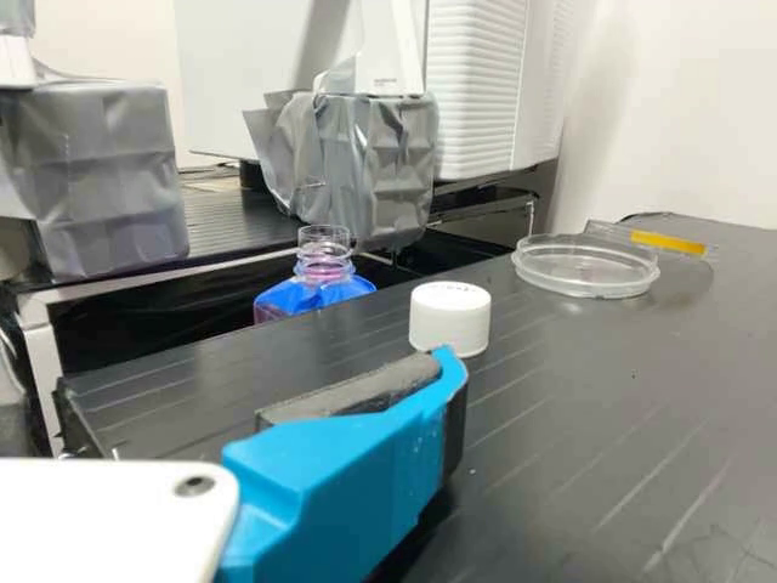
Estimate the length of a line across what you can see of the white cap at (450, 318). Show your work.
True span: about 3.8 cm
Edge pixels: (409, 314), (489, 323)
Apparent span = sqrt((489 - 409)^2 + (323 - 314)^2) = 81 px
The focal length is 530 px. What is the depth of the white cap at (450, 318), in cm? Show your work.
Depth = focal length * true span / apparent span = 530 * 3.8 / 81 = 24.9 cm
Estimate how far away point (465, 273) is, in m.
0.37
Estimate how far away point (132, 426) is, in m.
0.19
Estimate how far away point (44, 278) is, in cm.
32.9
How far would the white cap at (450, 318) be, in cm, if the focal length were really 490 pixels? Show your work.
Depth = focal length * true span / apparent span = 490 * 3.8 / 81 = 23.0 cm
